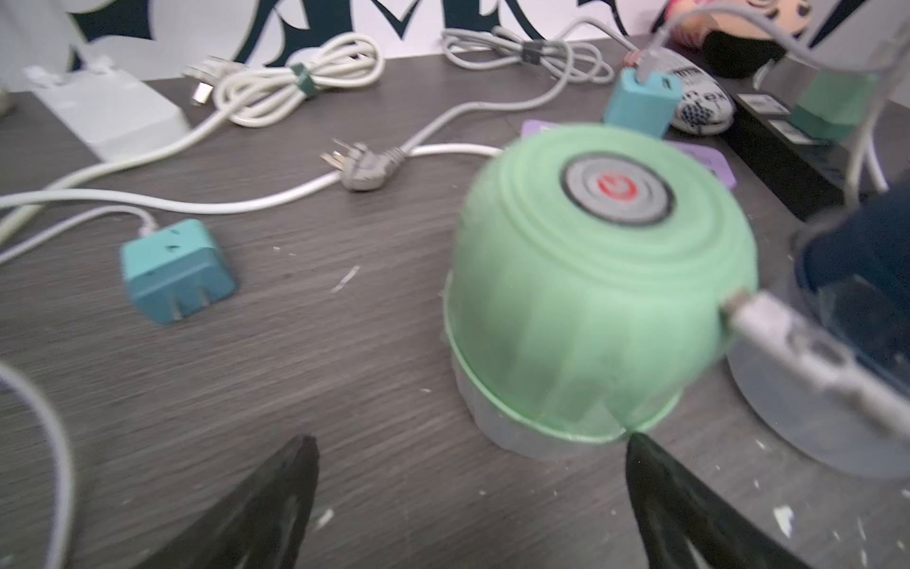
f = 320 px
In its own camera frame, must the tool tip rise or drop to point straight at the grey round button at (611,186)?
Go up.
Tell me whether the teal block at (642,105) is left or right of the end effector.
Going by the photo, right.
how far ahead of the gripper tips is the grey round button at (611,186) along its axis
That'd be 0.021 m.
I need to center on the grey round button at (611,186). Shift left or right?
It's right for the grey round button at (611,186).
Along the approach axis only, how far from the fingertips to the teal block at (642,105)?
About 0.179 m along the axis.
